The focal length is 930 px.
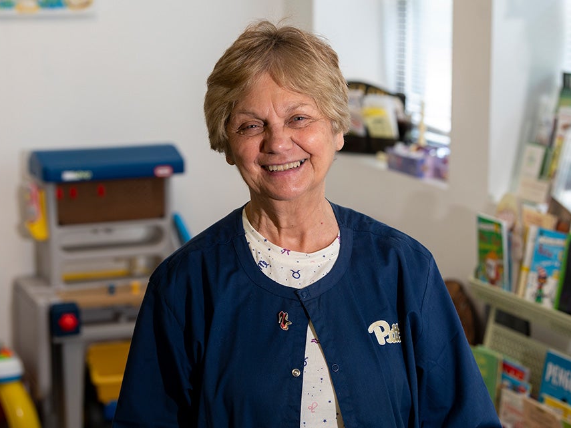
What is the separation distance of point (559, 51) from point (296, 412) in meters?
2.23

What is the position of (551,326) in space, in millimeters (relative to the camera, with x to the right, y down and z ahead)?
(787, 331, 2745)

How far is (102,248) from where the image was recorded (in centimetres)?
407

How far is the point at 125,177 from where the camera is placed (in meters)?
3.77

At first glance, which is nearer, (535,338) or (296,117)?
(296,117)

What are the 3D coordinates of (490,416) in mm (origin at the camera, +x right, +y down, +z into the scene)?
(334, 330, 1516)

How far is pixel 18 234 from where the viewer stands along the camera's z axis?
4.14 metres

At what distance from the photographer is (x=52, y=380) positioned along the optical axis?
13.1 feet

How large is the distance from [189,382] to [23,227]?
284cm

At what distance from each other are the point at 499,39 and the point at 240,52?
1.91 metres

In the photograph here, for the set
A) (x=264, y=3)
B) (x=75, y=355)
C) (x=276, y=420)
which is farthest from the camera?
(x=264, y=3)

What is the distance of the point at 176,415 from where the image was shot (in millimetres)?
1495

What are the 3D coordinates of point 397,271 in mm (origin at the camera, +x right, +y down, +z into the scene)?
(180, 93, 1502)

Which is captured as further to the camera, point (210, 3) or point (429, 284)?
point (210, 3)

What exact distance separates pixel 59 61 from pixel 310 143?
2.89 metres

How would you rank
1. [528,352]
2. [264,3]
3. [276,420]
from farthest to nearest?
[264,3]
[528,352]
[276,420]

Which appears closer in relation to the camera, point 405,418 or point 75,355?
point 405,418

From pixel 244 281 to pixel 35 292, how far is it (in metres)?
2.55

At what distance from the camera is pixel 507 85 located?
3186mm

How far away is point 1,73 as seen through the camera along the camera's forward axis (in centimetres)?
400

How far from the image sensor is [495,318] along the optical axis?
3183 millimetres

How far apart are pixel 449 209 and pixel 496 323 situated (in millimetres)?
534

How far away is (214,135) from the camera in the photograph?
1.49m
